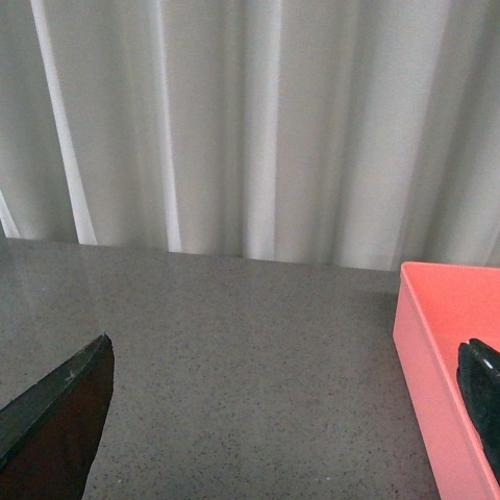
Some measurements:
In my own camera frame, to point at the salmon-pink bin seen at 438,375 I have to go down.
Lining my fingers up with the salmon-pink bin seen at 438,375 takes a sideways move of 163 millimeters to the right.
Ignoring sideways offset, the salmon-pink bin seen at 438,375 is ahead of the fingertips along the gripper's axis by 187 millimeters.
